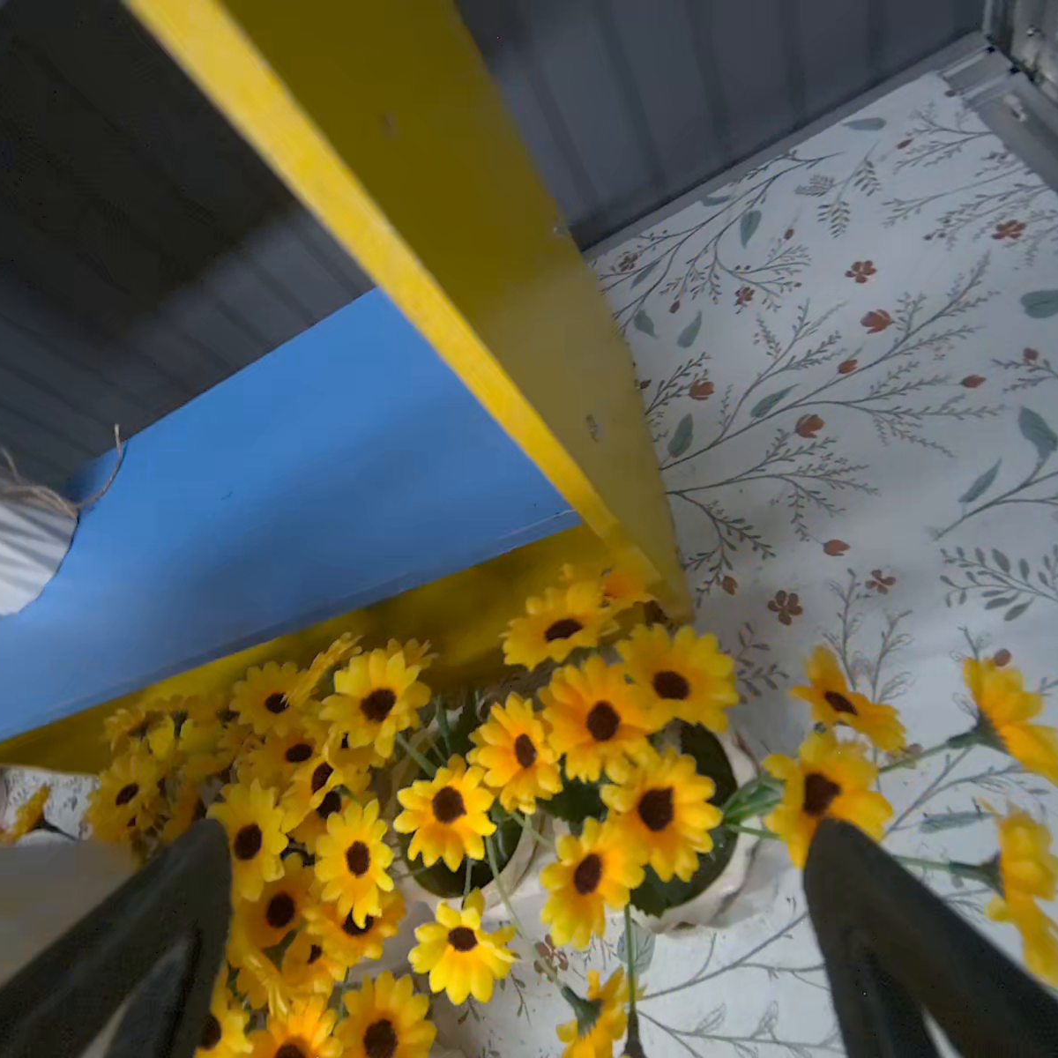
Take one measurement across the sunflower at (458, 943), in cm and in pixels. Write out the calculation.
Physical size ≈ 3.0 cm
Edges: (435, 916), (494, 985)
Size in the image = sqrt((494 - 435)^2 + (985 - 916)^2) = 91 px
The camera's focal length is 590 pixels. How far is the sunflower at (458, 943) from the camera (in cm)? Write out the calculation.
Depth = focal length * physical size / size in the image = 590 * 3.0 / 91 = 19.5 cm
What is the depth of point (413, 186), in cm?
15.2
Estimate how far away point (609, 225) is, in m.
0.529
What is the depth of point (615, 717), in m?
0.189
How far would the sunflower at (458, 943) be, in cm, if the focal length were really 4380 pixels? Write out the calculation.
Depth = focal length * physical size / size in the image = 4380 * 3.0 / 91 = 144.4 cm
